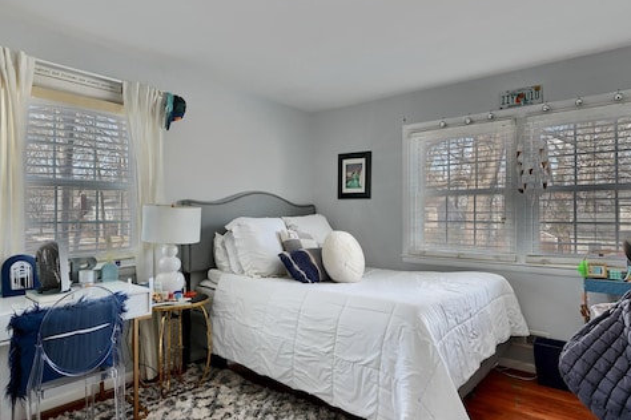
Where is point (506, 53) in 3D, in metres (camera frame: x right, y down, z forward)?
(1.35, -1.11, 2.79)

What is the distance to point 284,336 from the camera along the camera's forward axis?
8.04 feet

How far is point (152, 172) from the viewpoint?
2.89 metres

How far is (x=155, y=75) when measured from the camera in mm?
3005

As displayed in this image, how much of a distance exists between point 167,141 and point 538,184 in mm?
2870

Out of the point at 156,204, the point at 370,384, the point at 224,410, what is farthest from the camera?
the point at 156,204

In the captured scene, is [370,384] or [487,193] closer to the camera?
[370,384]

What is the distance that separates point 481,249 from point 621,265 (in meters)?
0.94

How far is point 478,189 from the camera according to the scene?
3339 millimetres

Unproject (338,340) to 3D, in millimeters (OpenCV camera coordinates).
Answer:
(128, 714, 2186)

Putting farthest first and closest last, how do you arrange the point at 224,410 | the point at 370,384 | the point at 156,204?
the point at 156,204 → the point at 224,410 → the point at 370,384

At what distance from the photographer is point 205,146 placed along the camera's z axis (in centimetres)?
334

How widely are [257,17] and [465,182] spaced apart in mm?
2154

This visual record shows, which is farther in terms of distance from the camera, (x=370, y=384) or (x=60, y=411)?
(x=60, y=411)

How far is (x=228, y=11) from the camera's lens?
7.36 feet

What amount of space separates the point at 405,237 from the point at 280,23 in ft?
7.19

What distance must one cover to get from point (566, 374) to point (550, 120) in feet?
8.06

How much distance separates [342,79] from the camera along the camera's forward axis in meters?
3.36

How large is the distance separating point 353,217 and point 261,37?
81.2 inches

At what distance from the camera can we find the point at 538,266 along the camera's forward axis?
9.93ft

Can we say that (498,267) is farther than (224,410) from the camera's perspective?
Yes

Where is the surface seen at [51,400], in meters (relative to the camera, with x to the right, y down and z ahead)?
(-1.61, 1.16, 2.47)

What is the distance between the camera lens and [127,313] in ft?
7.26
